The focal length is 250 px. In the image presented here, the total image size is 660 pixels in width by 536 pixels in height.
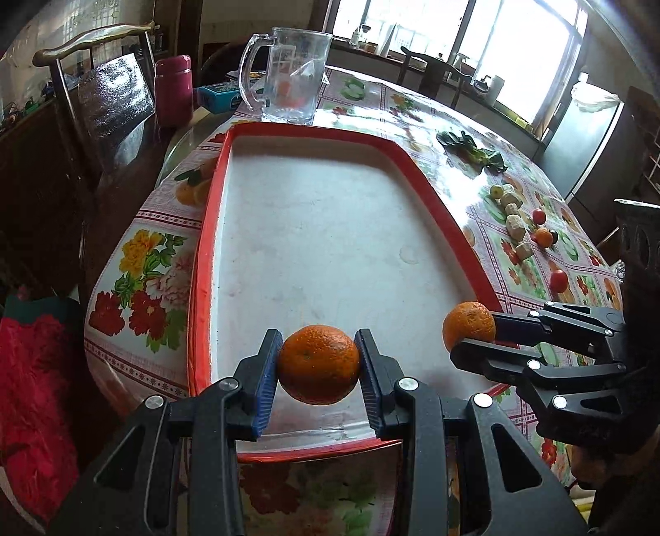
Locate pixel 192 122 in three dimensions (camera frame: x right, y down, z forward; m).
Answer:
(-0.216, -0.256, 0.347)

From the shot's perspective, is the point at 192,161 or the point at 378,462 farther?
the point at 192,161

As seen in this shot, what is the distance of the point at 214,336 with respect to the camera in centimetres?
13.6

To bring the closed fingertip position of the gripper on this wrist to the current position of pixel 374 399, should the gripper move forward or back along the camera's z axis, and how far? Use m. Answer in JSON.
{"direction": "back", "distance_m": 0.055}

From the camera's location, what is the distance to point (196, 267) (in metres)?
0.126

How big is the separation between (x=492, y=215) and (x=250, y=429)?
38.8 cm

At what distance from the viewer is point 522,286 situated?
225mm

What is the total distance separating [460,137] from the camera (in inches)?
16.41

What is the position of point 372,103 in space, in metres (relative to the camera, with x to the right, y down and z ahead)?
(0.110, -0.331, 0.416)

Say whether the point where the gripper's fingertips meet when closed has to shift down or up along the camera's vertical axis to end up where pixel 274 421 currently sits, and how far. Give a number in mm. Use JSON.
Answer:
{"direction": "down", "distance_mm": 45}

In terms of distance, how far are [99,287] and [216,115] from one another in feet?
1.046

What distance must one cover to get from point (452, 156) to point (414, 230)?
0.948 ft

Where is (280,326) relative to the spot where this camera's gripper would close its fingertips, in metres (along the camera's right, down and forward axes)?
(-0.022, -0.001, 0.020)

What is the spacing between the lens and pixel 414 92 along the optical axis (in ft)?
1.552

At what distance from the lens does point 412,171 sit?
26.3cm

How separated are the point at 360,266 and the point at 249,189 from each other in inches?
4.78

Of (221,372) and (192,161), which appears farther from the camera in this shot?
(192,161)

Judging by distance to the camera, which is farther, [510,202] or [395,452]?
[510,202]

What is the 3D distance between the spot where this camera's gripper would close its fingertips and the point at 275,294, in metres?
0.046

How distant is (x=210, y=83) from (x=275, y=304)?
6.292ft

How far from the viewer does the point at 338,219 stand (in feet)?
0.710

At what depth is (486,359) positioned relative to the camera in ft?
0.340

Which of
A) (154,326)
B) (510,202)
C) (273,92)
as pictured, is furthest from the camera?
(510,202)

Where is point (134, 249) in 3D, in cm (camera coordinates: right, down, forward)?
(-14.4, -1.7, 16.3)

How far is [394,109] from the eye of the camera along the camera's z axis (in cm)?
42.4

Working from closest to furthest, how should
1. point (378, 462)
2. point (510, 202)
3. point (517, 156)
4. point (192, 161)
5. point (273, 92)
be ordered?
1. point (378, 462)
2. point (192, 161)
3. point (273, 92)
4. point (510, 202)
5. point (517, 156)

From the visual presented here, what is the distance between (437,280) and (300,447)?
6.48 inches
